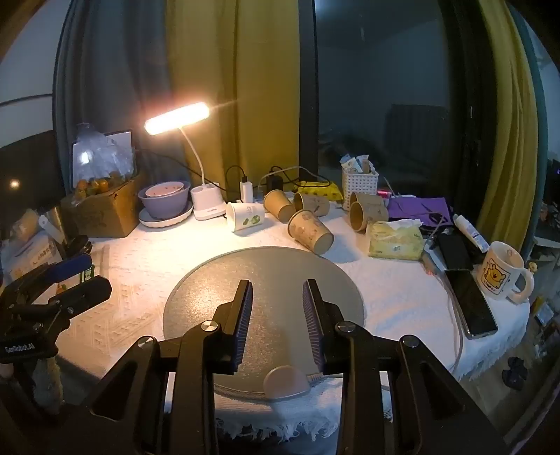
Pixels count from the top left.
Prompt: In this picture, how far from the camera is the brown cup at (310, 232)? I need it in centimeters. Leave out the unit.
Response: 42.6

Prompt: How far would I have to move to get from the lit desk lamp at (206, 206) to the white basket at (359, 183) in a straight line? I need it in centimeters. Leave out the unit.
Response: 45.8

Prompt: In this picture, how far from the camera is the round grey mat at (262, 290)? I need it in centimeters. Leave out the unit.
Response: 34.9

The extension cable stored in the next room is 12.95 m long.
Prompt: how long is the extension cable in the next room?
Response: The extension cable is 12.95 m long.

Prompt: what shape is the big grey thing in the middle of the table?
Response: round

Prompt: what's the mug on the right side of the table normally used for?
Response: drinking hot drinks

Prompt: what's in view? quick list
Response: A lamp, several cups, a mug, a phone-like black device, a tissue pack, a cardboard box, curtains and a big grey mat on a table with a white cover.

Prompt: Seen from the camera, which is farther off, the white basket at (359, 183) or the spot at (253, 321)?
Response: white basket at (359, 183)

